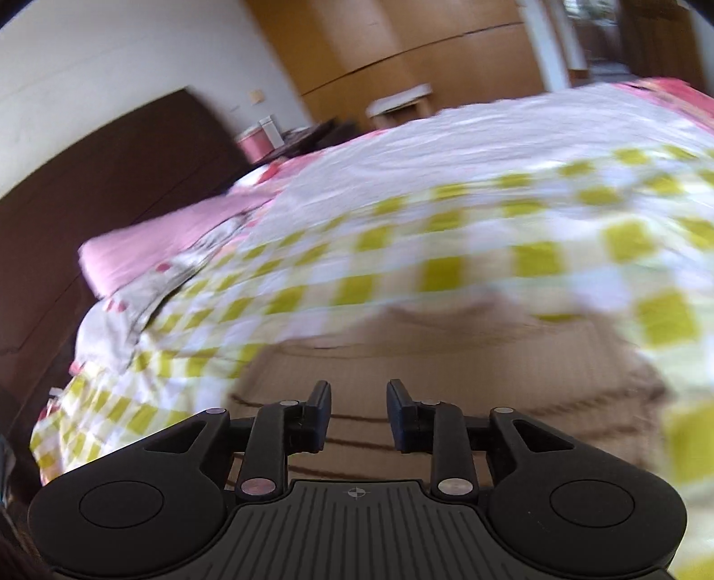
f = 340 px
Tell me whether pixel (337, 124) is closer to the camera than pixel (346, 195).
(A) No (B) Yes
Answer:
(A) No
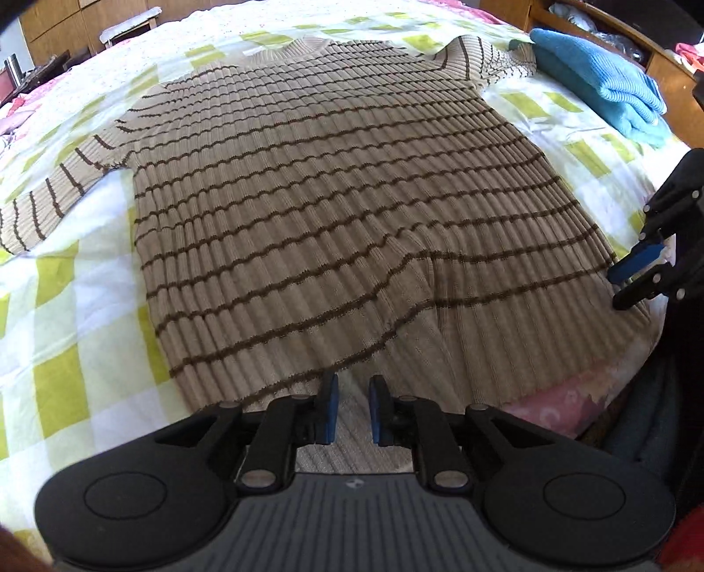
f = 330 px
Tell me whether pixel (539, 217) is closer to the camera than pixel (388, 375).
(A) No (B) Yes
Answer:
(A) No
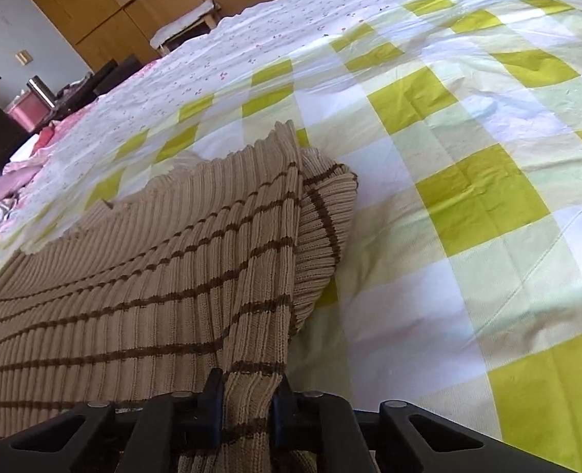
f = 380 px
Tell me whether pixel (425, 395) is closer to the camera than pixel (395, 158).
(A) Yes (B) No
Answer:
(A) Yes
